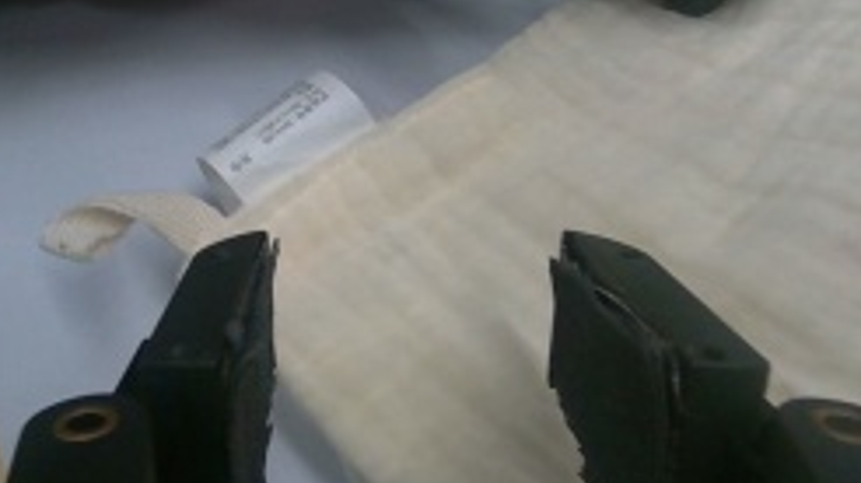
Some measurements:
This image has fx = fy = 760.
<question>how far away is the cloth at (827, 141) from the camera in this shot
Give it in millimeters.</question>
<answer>145 mm</answer>
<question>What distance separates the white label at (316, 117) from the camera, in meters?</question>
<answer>0.159 m</answer>
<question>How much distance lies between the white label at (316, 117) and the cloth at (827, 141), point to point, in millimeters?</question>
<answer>100 mm</answer>
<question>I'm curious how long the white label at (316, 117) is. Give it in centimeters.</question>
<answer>3.5 cm</answer>
